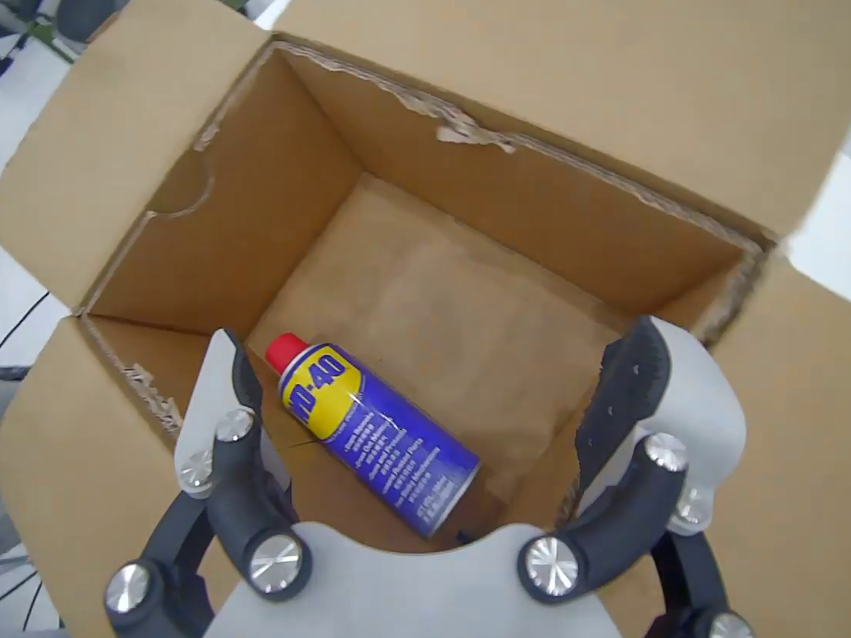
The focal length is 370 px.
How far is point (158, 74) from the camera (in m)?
0.24
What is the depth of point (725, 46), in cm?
14.1
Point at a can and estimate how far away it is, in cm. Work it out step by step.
Location: (380, 433)
Edge pixels: (336, 458), (392, 389)
Size in the image = √((392 - 336)² + (458 - 389)²) = 89 px
Physical size ≈ 6.3 cm
Depth = focal length · physical size / size in the image = 370 · 6.3 / 89 = 26.2 cm
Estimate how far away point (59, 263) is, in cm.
23.4
